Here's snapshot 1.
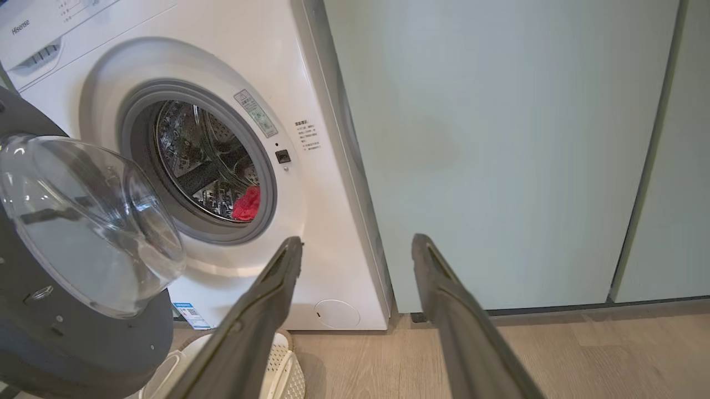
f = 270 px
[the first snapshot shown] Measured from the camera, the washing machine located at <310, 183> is 46.6 cm away.
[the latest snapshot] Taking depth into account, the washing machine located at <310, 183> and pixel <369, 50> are 22.2 cm apart.
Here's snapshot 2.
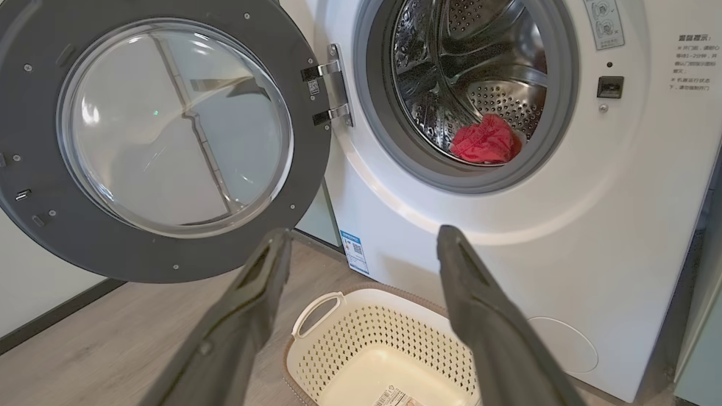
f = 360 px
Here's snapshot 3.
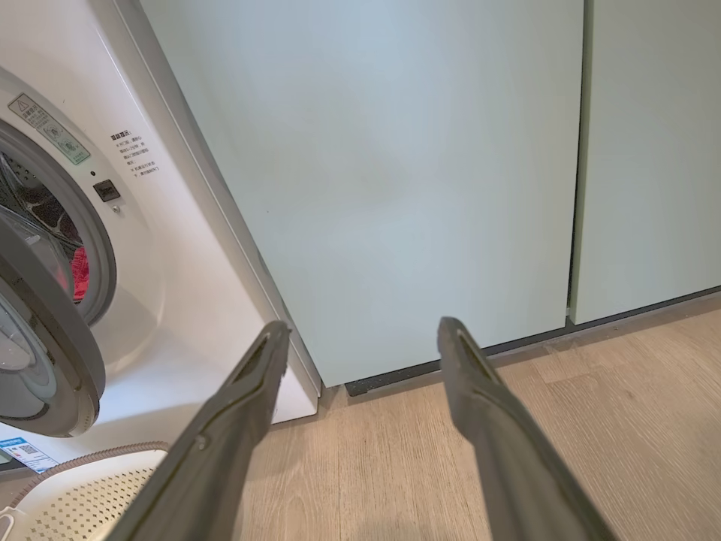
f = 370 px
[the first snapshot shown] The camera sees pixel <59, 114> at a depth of 48.7 cm.
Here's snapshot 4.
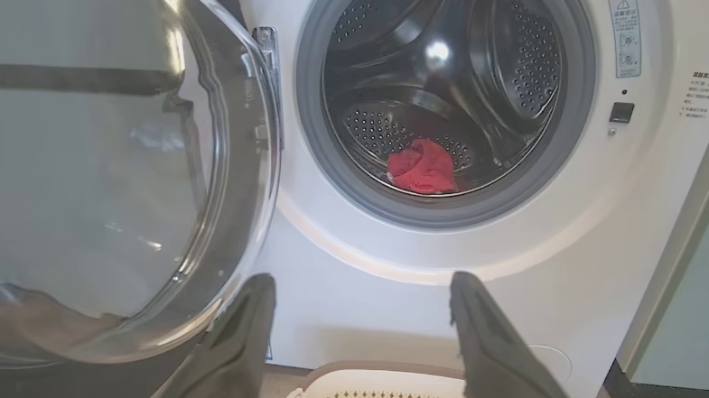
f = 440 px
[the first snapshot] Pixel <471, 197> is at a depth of 44.4 cm.
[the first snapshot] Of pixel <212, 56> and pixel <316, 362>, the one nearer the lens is pixel <212, 56>.
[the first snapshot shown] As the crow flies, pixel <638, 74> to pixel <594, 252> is 29.2 cm.
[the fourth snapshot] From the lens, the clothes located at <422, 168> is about 55.9 cm away.
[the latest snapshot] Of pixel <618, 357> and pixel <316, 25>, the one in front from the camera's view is pixel <316, 25>.
